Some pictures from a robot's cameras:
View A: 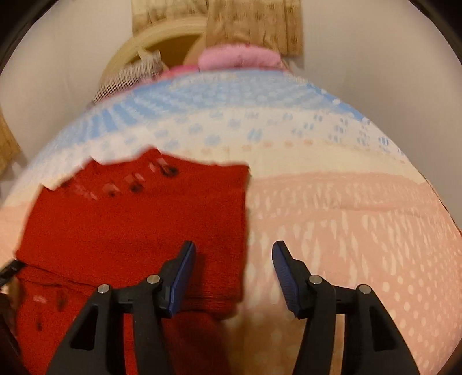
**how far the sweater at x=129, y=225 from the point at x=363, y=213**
9.7 inches

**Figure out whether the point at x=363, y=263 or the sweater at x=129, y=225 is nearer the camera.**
the point at x=363, y=263

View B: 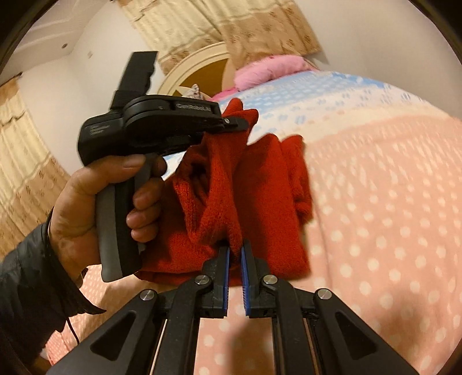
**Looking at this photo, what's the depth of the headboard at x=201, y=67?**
52.3 inches

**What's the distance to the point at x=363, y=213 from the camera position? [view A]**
6.2 inches

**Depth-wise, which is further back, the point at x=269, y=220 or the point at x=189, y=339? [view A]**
the point at x=269, y=220

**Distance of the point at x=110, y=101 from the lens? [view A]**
29.3 inches

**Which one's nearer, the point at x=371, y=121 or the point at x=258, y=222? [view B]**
the point at x=258, y=222

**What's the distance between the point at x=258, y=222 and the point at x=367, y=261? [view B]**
3.5 inches

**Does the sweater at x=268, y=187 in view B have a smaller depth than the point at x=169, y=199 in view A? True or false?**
true

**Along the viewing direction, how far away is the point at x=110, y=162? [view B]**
3.8 inches

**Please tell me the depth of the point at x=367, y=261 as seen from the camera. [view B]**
3.5 inches

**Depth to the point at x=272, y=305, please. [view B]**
2.4 inches

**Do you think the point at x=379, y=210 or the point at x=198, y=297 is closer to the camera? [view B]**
the point at x=198, y=297

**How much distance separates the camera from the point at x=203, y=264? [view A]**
4.9 inches

